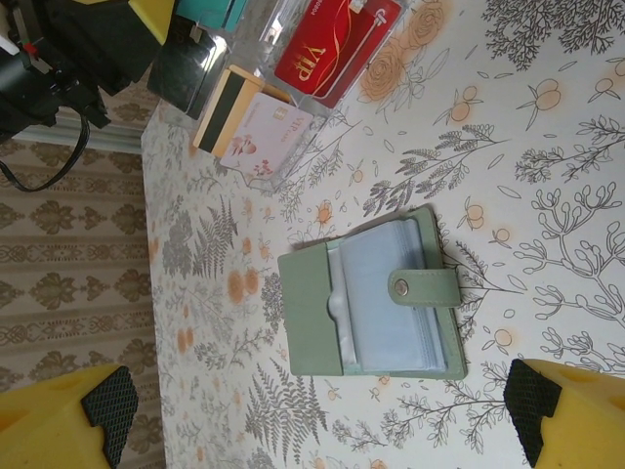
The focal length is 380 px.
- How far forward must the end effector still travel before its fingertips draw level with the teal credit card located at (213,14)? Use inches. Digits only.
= 10.0
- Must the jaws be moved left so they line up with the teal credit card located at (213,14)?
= Yes.
